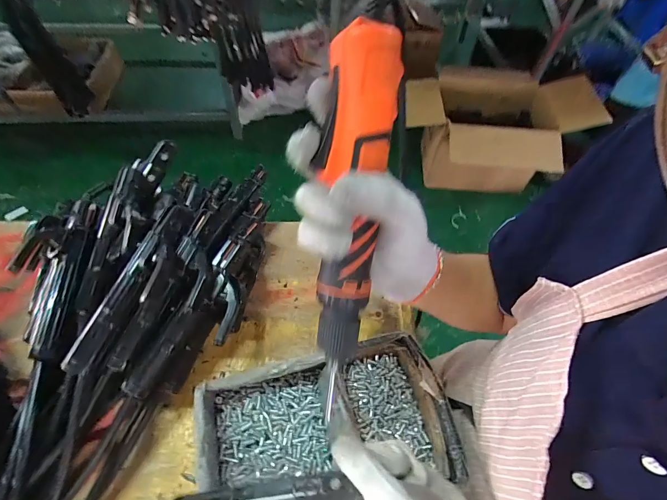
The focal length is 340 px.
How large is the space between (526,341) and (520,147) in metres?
1.340

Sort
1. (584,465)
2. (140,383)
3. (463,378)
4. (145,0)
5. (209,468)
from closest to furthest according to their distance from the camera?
1. (584,465)
2. (209,468)
3. (140,383)
4. (463,378)
5. (145,0)

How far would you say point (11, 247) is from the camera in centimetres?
52.8

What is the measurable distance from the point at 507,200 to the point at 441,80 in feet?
1.942

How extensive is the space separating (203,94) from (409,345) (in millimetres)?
1773

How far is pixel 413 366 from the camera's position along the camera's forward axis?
39.6cm

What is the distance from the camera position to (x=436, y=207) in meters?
1.563

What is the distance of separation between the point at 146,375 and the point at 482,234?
142.0cm

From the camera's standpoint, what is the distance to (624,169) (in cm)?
21.4

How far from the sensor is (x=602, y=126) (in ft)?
4.415

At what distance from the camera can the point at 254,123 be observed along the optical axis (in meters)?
1.866

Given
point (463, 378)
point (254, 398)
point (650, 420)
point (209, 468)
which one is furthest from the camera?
point (463, 378)

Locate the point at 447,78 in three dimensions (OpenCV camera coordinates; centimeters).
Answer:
(48.1, -71.9, 146.7)

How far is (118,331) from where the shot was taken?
0.353 metres

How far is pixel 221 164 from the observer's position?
1.785m

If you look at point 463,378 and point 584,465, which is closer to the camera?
point 584,465

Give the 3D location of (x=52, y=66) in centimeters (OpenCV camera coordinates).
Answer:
(-100.8, -65.5, 129.3)

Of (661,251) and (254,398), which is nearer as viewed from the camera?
(661,251)

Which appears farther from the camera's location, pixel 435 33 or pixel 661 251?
pixel 435 33

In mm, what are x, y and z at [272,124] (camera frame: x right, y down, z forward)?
(-325, -672, 1888)

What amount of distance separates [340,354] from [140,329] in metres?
0.235

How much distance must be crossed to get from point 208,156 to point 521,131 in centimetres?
141.3

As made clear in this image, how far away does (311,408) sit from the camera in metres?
0.398
